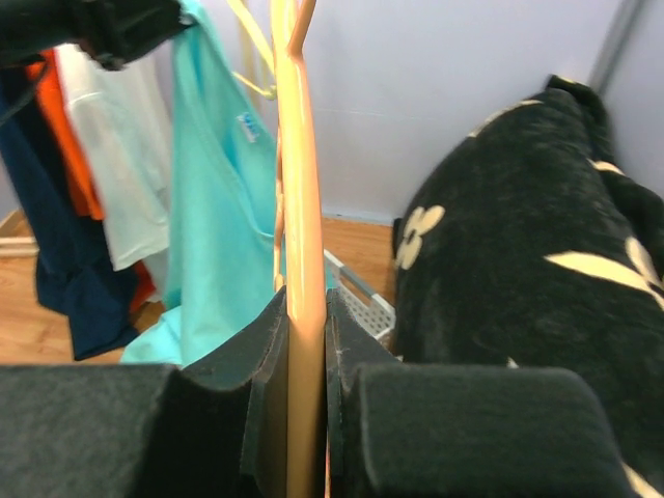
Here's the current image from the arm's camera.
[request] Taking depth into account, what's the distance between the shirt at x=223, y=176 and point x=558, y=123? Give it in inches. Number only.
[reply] 18.2
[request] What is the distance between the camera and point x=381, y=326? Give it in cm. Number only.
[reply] 63.1
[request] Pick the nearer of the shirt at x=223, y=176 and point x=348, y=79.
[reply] shirt at x=223, y=176
